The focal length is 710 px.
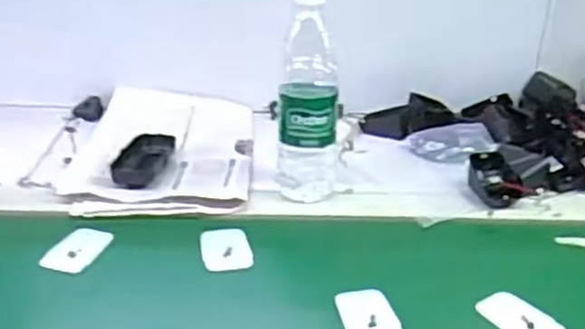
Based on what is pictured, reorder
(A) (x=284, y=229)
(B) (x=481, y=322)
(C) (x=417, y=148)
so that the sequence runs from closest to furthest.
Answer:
(B) (x=481, y=322), (A) (x=284, y=229), (C) (x=417, y=148)

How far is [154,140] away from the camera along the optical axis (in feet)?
2.83

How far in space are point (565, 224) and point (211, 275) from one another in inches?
14.46

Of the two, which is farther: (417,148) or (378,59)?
(378,59)

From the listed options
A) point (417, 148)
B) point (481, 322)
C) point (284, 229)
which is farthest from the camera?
point (417, 148)

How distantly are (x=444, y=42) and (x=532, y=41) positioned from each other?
0.12 m

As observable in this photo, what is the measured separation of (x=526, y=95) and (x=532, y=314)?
452mm

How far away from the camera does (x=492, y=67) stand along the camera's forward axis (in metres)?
1.01

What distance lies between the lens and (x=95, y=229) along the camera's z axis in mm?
719

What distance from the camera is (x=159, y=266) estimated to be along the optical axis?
2.211ft

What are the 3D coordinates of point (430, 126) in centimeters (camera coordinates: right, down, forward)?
(17.7, -4.9, 90.9)

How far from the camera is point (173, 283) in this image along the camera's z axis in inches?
25.76

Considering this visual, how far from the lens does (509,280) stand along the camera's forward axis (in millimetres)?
731

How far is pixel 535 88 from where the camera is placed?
0.97m

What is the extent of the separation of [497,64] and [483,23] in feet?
0.20

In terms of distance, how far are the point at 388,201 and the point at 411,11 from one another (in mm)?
365

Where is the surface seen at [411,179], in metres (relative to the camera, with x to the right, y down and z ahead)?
(0.137, 0.017, 0.814)

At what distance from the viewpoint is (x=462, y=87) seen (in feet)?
3.39

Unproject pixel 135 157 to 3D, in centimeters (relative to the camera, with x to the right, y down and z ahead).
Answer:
(-18.3, -0.8, 83.2)

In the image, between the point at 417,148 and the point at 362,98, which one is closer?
the point at 417,148

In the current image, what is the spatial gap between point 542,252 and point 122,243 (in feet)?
1.41

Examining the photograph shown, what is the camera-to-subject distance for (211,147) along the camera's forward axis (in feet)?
2.89

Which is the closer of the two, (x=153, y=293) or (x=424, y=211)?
(x=153, y=293)
